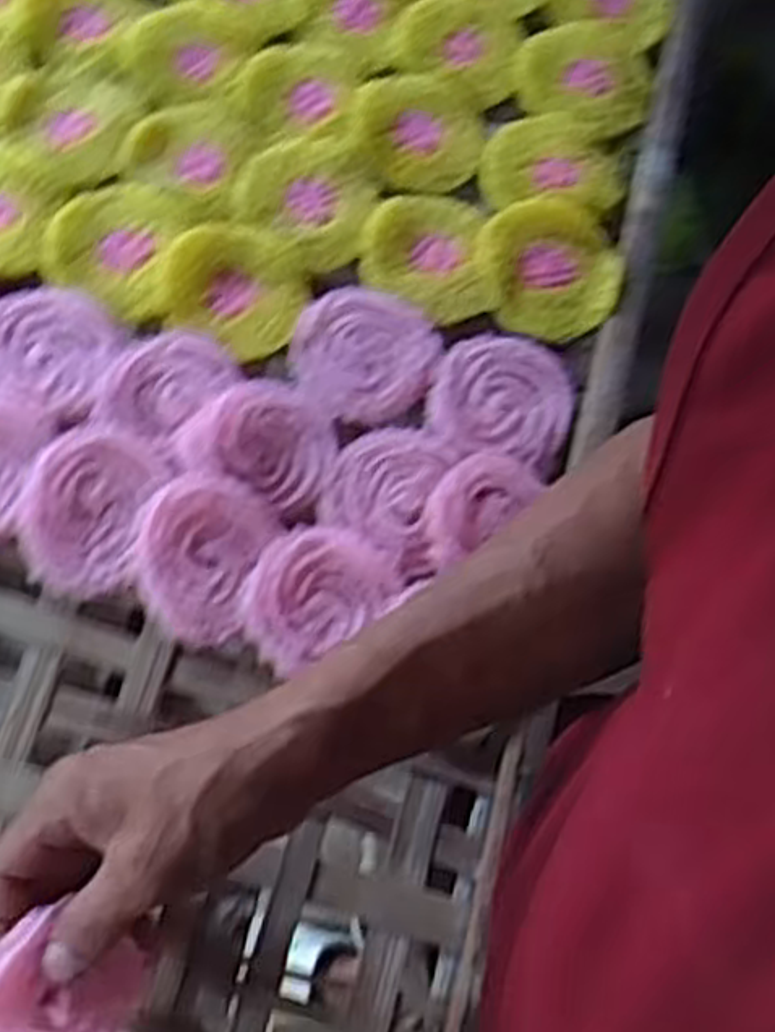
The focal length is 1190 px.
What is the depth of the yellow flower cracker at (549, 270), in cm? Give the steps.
Edges: (477, 268), (623, 268)
Real size ≈ 7.9 cm
Size in the image = 623 - 477 = 146 px
Depth = focal length · real size / size in the image = 1190 · 7.9 / 146 = 64.4 cm
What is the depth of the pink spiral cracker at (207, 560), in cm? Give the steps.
Edges: (234, 481), (167, 634)
Real size ≈ 7.9 cm
Size in the image = √((234 - 167)² + (634 - 481)²) = 167 px
Depth = focal length · real size / size in the image = 1190 · 7.9 / 167 = 56.3 cm
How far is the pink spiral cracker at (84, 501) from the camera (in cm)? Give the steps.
Edges: (120, 430), (52, 593)
Real size ≈ 8.4 cm
Size in the image = √((120 - 52)² + (593 - 430)²) = 177 px
Depth = focal length · real size / size in the image = 1190 · 8.4 / 177 = 56.5 cm
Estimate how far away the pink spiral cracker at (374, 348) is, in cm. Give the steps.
Edges: (287, 353), (442, 352)
Real size ≈ 8.0 cm
Size in the image = √((442 - 287)² + (353 - 352)²) = 155 px
Depth = focal length · real size / size in the image = 1190 · 8.0 / 155 = 61.4 cm
